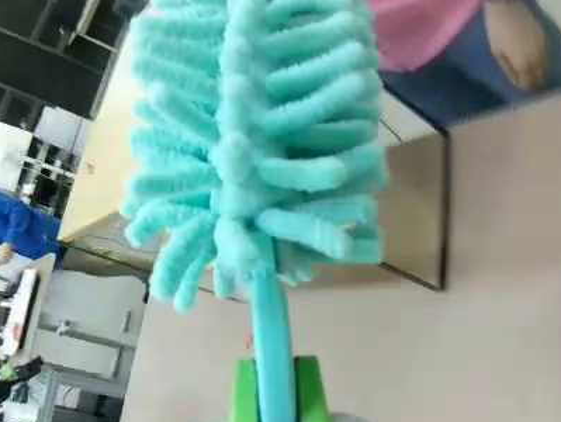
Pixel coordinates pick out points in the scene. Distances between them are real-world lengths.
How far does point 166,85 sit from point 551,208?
0.475m

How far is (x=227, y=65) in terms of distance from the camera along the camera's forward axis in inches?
4.68

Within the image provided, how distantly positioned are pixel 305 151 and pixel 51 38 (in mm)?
6239

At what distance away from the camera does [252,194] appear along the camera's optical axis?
4.64 inches

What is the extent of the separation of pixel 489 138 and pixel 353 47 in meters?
0.513

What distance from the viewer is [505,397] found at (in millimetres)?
450

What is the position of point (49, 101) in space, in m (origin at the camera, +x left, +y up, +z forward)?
(2.590, 1.289, 5.347)

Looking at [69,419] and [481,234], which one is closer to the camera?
[481,234]

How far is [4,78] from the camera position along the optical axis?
504.2 centimetres

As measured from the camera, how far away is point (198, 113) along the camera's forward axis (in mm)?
124

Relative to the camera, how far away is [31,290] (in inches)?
80.90

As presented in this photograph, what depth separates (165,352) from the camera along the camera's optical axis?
989mm

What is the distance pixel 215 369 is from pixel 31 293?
1.562 meters

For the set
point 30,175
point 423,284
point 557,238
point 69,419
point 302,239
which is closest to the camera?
point 302,239

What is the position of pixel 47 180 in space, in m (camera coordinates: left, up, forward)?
(2.371, 0.339, 4.854)

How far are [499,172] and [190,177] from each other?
50.5 centimetres

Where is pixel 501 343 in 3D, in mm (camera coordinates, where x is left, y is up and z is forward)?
(-227, -129, 477)

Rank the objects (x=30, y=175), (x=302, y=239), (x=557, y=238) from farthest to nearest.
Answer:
1. (x=30, y=175)
2. (x=557, y=238)
3. (x=302, y=239)

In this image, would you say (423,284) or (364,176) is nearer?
(364,176)

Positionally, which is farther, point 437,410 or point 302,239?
point 437,410

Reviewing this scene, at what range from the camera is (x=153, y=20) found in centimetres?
13.0

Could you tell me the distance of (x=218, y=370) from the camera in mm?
833

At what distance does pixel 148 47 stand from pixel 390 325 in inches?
20.96
